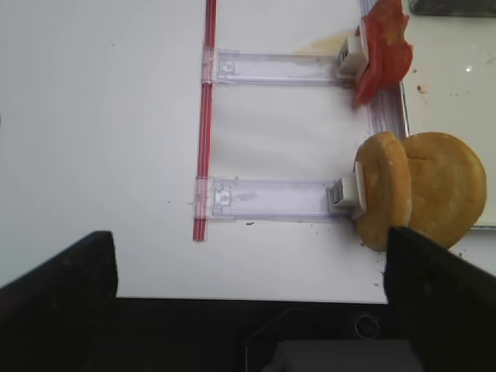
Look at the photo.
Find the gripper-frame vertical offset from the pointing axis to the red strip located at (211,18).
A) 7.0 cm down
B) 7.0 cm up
B)
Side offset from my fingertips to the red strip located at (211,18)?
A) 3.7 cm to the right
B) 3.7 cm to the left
B)
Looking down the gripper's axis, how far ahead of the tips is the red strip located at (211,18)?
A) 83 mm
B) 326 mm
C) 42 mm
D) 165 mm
B)
